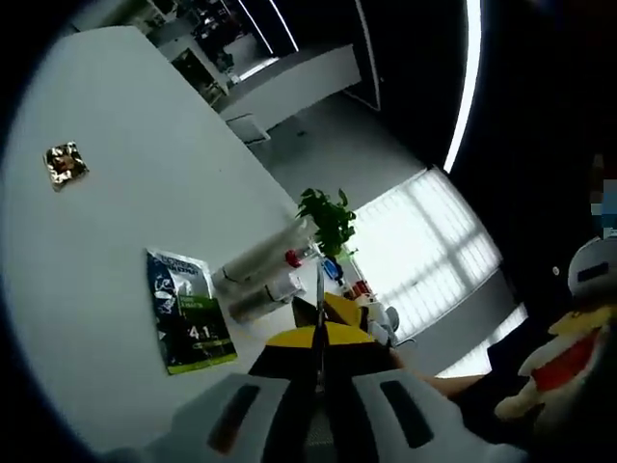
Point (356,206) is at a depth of 269 centimeters.
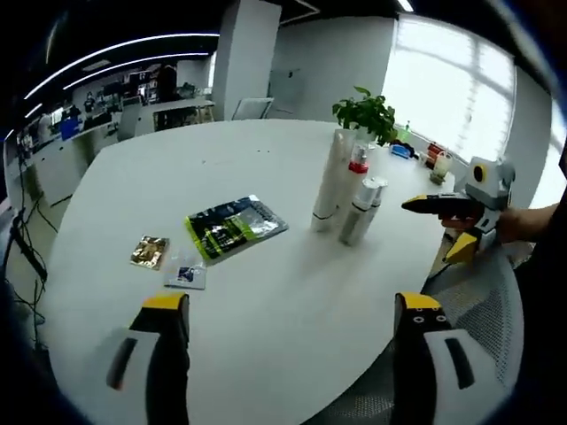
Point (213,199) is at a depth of 37 centimeters.
